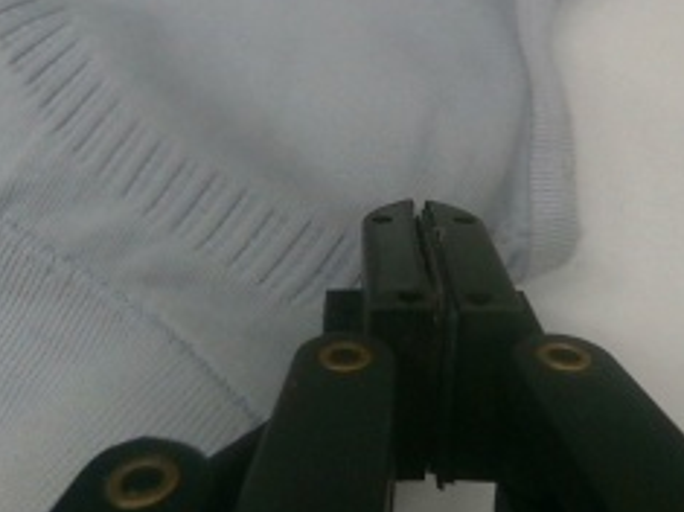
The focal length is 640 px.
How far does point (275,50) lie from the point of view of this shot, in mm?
I'd estimate 170 mm.
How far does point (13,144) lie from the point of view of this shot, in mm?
I'd estimate 135 mm.
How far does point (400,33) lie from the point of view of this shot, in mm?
I'd estimate 173 mm.
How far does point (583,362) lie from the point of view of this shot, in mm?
I'd estimate 71 mm.
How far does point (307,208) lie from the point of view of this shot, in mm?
I'd estimate 146 mm.
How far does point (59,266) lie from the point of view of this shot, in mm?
I'd estimate 127 mm.
